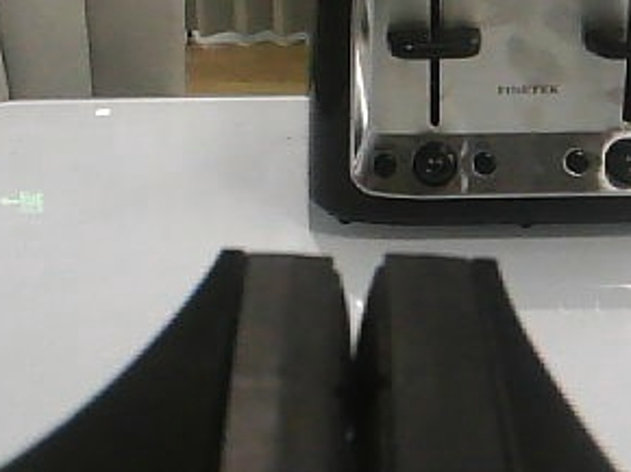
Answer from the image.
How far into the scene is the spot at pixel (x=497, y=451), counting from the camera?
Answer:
8.5 centimeters
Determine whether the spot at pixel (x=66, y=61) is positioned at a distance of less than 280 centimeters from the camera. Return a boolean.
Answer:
true
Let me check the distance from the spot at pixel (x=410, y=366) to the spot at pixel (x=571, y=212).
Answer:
56.8 centimeters
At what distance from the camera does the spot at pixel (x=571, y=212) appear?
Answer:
64.4 centimeters
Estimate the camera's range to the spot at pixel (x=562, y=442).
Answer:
8.7 centimeters
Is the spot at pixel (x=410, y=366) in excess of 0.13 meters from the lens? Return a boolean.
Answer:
false
